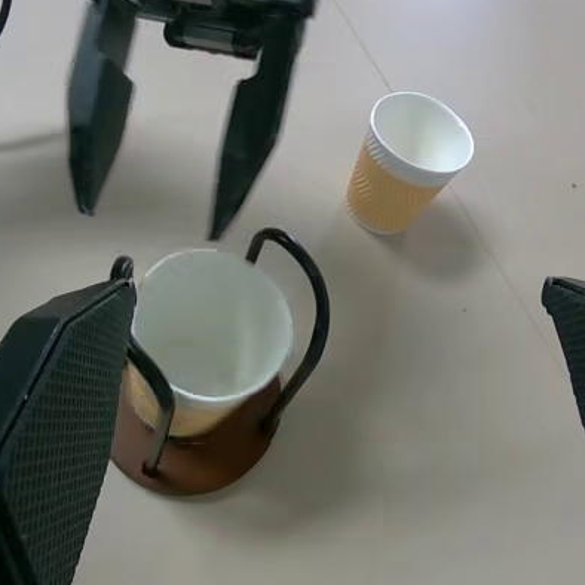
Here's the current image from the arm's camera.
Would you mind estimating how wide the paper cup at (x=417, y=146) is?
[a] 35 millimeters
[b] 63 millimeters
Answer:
[b]
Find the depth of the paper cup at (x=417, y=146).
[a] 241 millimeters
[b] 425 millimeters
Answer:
[b]
